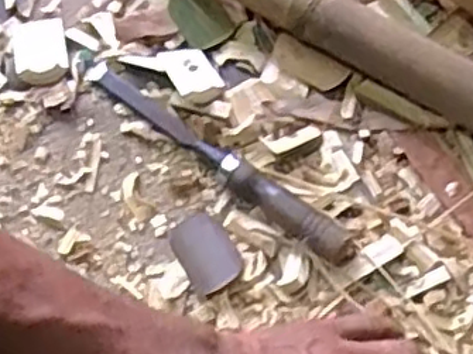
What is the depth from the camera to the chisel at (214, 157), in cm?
59.5
